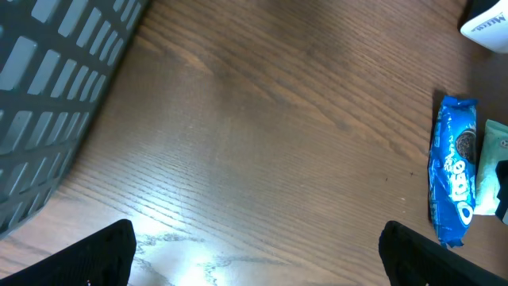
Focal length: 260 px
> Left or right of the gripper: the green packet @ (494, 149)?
Right.
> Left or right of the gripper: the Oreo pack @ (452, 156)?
Right.
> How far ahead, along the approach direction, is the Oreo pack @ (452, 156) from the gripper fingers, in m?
Approx. 0.222 meters.
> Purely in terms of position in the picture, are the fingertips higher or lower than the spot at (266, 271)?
Higher.
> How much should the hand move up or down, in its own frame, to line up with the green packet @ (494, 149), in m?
Down by 0.085 meters.
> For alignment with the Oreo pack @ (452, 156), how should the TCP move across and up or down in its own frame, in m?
Right by 0.257 meters, then down by 0.089 meters.
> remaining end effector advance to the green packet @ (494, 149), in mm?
Approx. 233 millimeters.
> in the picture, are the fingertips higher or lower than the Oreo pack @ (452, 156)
Lower.
